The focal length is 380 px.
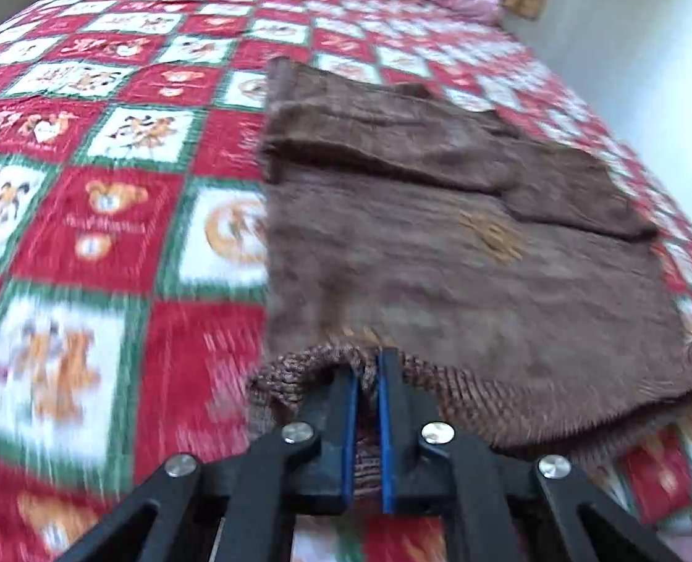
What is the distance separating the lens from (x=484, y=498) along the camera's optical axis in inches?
2.30

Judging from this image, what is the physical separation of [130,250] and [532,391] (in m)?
0.232

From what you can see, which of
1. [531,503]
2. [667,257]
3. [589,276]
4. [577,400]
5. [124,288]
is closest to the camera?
[531,503]

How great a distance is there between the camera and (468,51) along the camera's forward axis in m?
0.712

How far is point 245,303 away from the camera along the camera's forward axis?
18.3 cm

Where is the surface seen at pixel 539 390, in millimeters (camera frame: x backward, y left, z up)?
(-188, -109, -63)

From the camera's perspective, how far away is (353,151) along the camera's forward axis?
0.263m

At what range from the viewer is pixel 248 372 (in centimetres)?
16.3

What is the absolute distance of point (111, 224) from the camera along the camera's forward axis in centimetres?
18.6

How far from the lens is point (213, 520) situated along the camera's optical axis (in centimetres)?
6.6

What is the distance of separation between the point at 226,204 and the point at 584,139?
70.3cm

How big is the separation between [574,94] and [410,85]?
2.995 feet

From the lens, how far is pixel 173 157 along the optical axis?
0.766ft

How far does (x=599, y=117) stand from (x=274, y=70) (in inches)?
39.50

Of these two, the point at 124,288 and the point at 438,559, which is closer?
the point at 438,559

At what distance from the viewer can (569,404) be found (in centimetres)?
18.5

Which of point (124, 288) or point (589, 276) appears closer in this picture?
point (124, 288)

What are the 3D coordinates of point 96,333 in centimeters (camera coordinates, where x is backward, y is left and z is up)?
(-14.9, 11.7, -2.6)

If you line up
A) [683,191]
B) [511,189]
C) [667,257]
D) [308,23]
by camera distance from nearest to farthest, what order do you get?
[511,189]
[667,257]
[308,23]
[683,191]

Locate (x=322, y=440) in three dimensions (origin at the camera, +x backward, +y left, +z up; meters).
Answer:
(-0.083, 0.006, -0.037)

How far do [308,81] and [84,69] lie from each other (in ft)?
0.812

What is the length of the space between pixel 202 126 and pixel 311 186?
4.31 inches

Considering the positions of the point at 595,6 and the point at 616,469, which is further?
the point at 595,6
